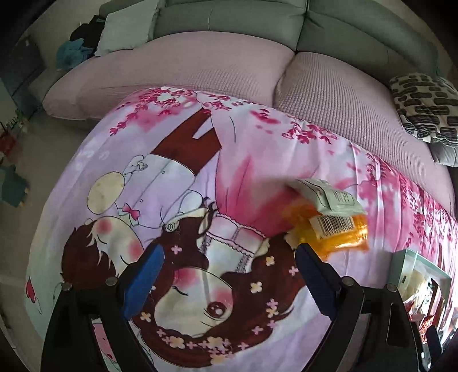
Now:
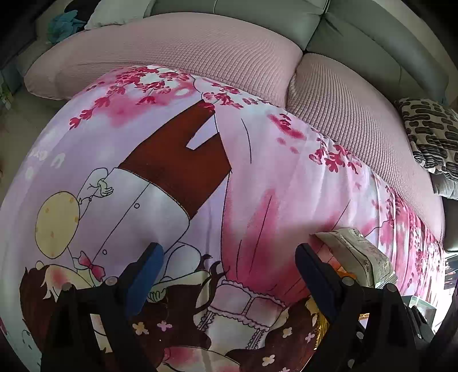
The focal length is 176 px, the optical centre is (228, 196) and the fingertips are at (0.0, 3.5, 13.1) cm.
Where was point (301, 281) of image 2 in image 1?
[277, 218]
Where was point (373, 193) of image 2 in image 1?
[349, 158]
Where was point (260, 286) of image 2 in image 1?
[244, 220]
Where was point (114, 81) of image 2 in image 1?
[138, 101]
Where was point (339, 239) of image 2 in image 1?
[300, 181]
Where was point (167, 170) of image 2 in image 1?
[180, 151]
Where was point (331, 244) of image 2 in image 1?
[295, 186]
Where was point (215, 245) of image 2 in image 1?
[211, 191]
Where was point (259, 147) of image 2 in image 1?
[241, 132]
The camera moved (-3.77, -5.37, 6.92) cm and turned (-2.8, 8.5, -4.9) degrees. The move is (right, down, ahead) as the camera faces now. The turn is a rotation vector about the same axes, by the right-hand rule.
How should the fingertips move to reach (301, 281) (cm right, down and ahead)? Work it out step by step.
In image 1: (277, 218)
Lens distortion: too large to triangulate
Depth by eye ~ 12.8 cm
Right of the camera ~ 6.3 cm
Down from the camera ~ 7.2 cm
Offset = (right, down, depth) - fingertips = (6.3, 7.2, 12.8) - (0.0, 3.5, 13.1) = (6.3, 3.7, -0.3) cm
Is that point where the fingertips would close? no
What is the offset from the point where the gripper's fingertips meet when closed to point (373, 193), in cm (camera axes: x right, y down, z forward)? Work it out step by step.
In image 1: (349, 158)
Lens distortion: too large to triangulate
Depth by eye ~ 18.3 cm
Right of the camera ~ 20.2 cm
Down from the camera ~ -0.5 cm
Offset = (right, down, depth) - fingertips = (20.2, -0.5, 18.3) - (0.0, 3.5, 13.1) = (20.2, -4.0, 5.2) cm
Is that point where the fingertips would close? no
